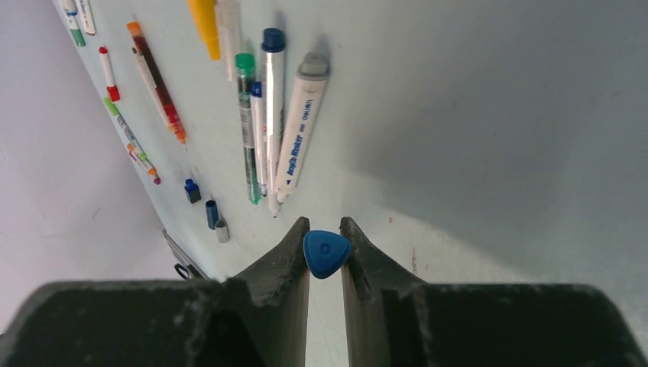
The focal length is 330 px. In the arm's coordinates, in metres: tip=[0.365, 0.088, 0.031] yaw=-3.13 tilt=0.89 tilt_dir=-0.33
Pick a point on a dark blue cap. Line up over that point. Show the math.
Dark blue cap: pixel (255, 92)
Spot straight below the gripper: (359, 202)
Offset right in the image ≈ -0.070 m
Offset up in the image ≈ 0.040 m
Image right, in the arm's axes = (cos(yaw), sin(yaw)) = (cos(-3.13), sin(-3.13)) = (-1.000, -0.012)
Image up, in the arm's axes = (-sin(yaw), cos(yaw)) = (0.012, -1.000)
Move = offset right × image right + offset up × image up = -0.070 × (-1.000, -0.012) + 0.040 × (0.012, -1.000) = (0.070, -0.039) m
Target = tip + move = (0.365, 0.088) + (0.070, -0.039) = (0.435, 0.049) m
Length of the move = √(0.070² + (-0.039)²) = 0.080 m
Lined up before moving (within 0.02 m)? 0.080 ≥ 0.02, so no
